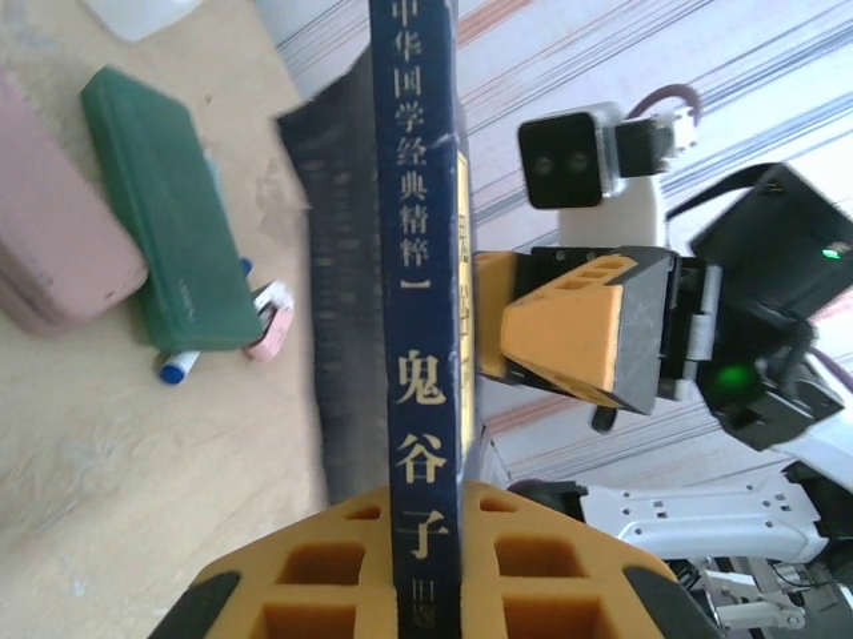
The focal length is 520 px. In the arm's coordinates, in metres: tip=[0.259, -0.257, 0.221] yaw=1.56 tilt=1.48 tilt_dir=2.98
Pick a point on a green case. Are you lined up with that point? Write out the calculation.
Green case: at (165, 226)
Where the gripper would land if it went straight down: left of the picture
Gap right in the picture ≈ -0.032 m (measured in the arm's xy plane; from this camera angle, the point appears right of the landing spot)
Gap up in the picture ≈ 0.232 m
Picture right, in the arm's axes = (cos(yaw), sin(yaw)) = (cos(1.56), sin(1.56)) = (0.011, 1.000)
Picture up, in the arm's axes = (-sin(yaw), cos(yaw)) = (-1.000, 0.011)
Move = gap right · picture right + gap up · picture up = -0.032 · (0.011, 1.000) + 0.232 · (-1.000, 0.011) = (-0.232, -0.029) m
New position = tip + move = (0.259, -0.257) + (-0.232, -0.029) = (0.027, -0.286) m
Length of the move = √((-0.232)² + (-0.029)²) = 0.234 m
Lined up (within 0.02 m)? 0.234 ≥ 0.02, so no
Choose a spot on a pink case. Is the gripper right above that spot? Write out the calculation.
Pink case: at (53, 253)
Where the gripper would land if it went straight down: left of the picture
Gap right in the picture ≈ -0.060 m (measured in the arm's xy plane; from this camera angle, the point appears right of the landing spot)
Gap up in the picture ≈ 0.160 m
Picture right, in the arm's axes = (cos(yaw), sin(yaw)) = (cos(1.56), sin(1.56)) = (0.011, 1.000)
Picture up, in the arm's axes = (-sin(yaw), cos(yaw)) = (-1.000, 0.011)
Move = gap right · picture right + gap up · picture up = -0.060 · (0.011, 1.000) + 0.160 · (-1.000, 0.011) = (-0.161, -0.058) m
New position = tip + move = (0.259, -0.257) + (-0.161, -0.058) = (0.098, -0.315) m
Length of the move = √((-0.161)² + (-0.058)²) = 0.171 m
Lined up (within 0.02 m)? 0.171 ≥ 0.02, so no
